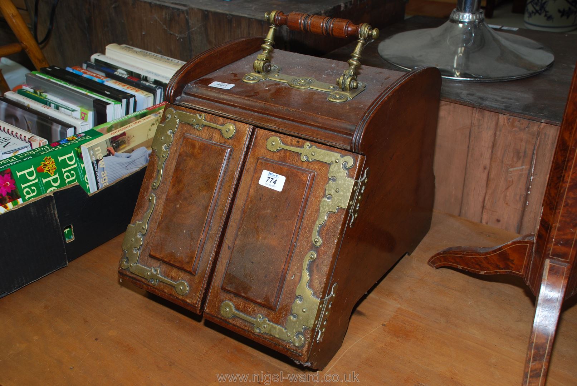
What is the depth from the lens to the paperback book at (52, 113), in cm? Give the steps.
Edge pixels: (5, 92), (87, 129)
Real size across the line of sight ≈ 25.1 cm
Apparent size = √((87 - 5)² + (129 - 92)²) = 90 px
Focal length ≈ 530 px
Distance from the camera = focal length × real size / apparent size = 530 × 25.1 / 90 = 147.8 cm
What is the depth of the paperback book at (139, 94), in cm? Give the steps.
Edge pixels: (66, 69), (154, 104)
Real size across the line of sight ≈ 27.7 cm
Apparent size = √((154 - 66)² + (104 - 69)²) = 95 px
Distance from the camera = focal length × real size / apparent size = 530 × 27.7 / 95 = 154.5 cm
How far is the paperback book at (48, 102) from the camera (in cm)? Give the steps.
Edge pixels: (19, 88), (80, 114)
Real size across the line of sight ≈ 18.9 cm
Apparent size = √((80 - 19)² + (114 - 88)²) = 66 px
Distance from the camera = focal length × real size / apparent size = 530 × 18.9 / 66 = 151.8 cm
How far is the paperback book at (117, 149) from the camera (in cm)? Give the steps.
Edge pixels: (81, 154), (163, 110)
Real size across the line of sight ≈ 24.1 cm
Apparent size = √((163 - 81)² + (154 - 110)²) = 93 px
Distance from the camera = focal length × real size / apparent size = 530 × 24.1 / 93 = 137.3 cm
